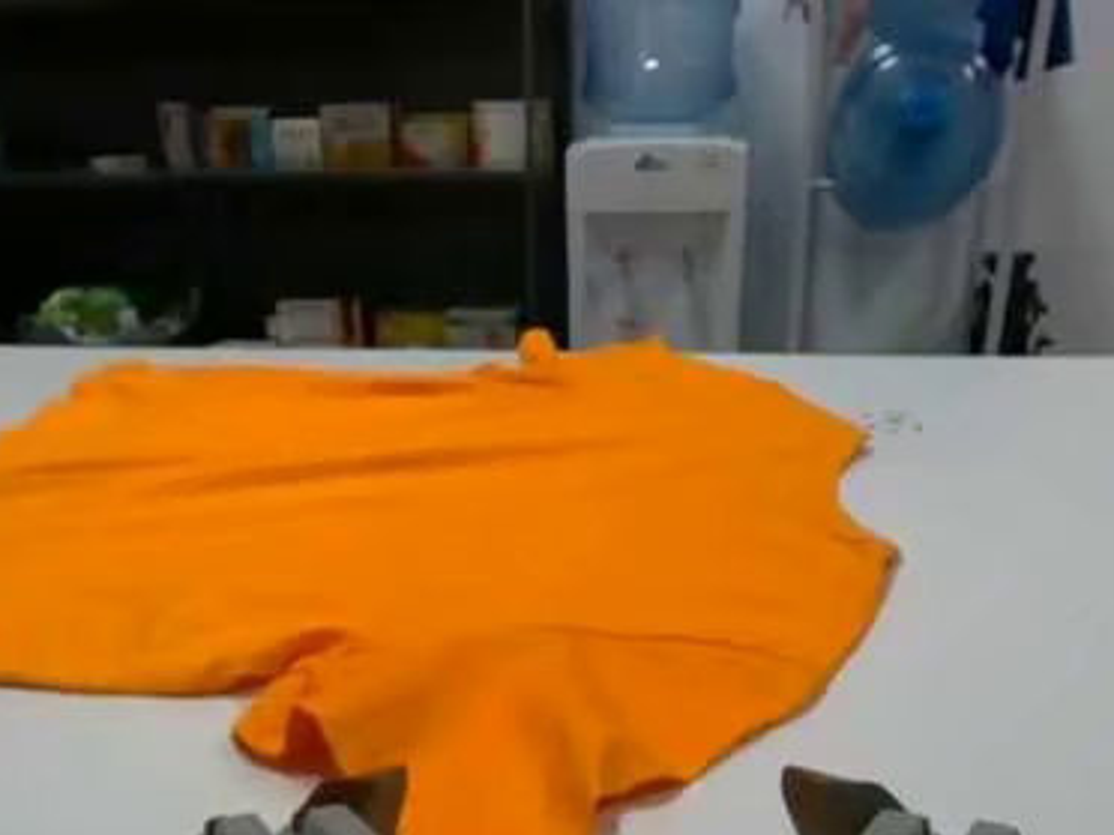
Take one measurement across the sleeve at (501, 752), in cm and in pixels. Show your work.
Physical span ~ 15.8 cm
Edge pixels: (253, 752), (723, 752)
Apparent span = 723 - 253 = 470 px
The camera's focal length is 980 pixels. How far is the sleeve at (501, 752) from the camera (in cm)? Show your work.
Depth = focal length * physical span / apparent span = 980 * 15.8 / 470 = 32.9 cm
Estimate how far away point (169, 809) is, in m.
0.311
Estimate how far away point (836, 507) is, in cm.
49.2
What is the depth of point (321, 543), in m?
0.480
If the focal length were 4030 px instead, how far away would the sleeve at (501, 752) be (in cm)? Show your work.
Depth = focal length * physical span / apparent span = 4030 * 15.8 / 470 = 135.5 cm
